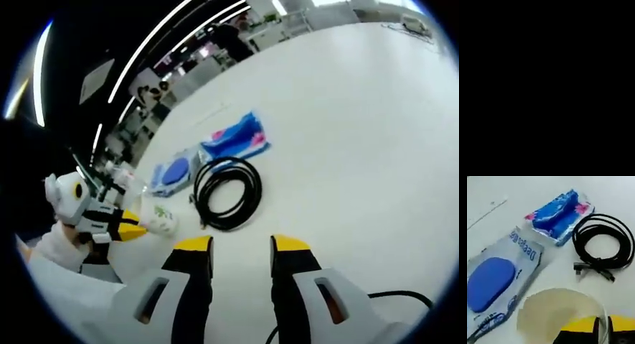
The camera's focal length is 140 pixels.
closest to lens, the blue disc near (494,285) or the blue tissue pack near (560,214) = The blue disc
nearest to cam (the spot at pixel (509,331)|the spot at pixel (620,335)) = The spot at pixel (620,335)
the spot at pixel (587,326) depth estimate = 9 cm
sensor-to-spot at pixel (494,253) distance = 26 cm
closest between the spot at pixel (624,282) and the spot at pixel (580,178) = The spot at pixel (624,282)
the spot at pixel (556,280) camera depth = 22 cm
the blue disc near (494,285) to the spot at pixel (509,331) straight line = 7 cm
